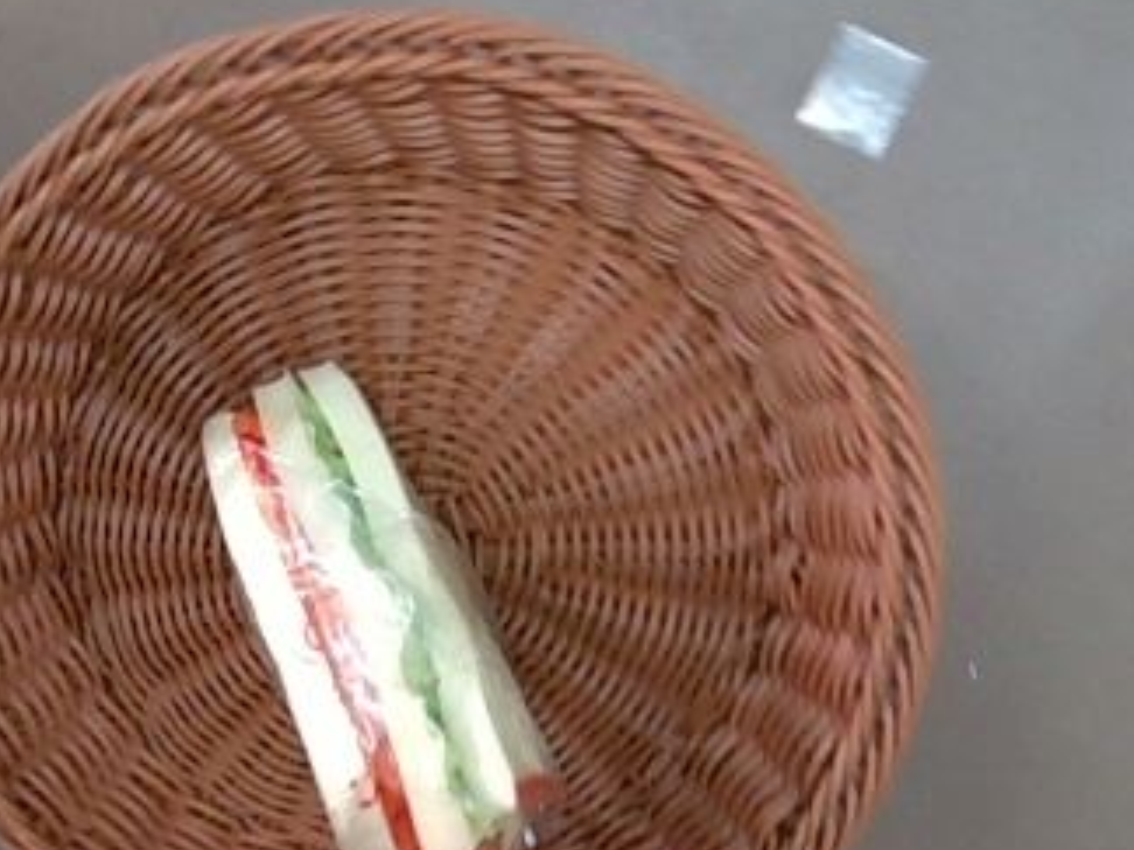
Accounting for perspective, the smaller of the round reddish-brown basket at <642, 386> and the small white scrap at <866, 82> is the small white scrap.
direction to move the small white scrap at <866, 82> to reach the round reddish-brown basket at <642, 386>, left or right: left
The round reddish-brown basket at <642, 386> is the target; the vertical direction the small white scrap at <866, 82> needs to travel in the image is down.
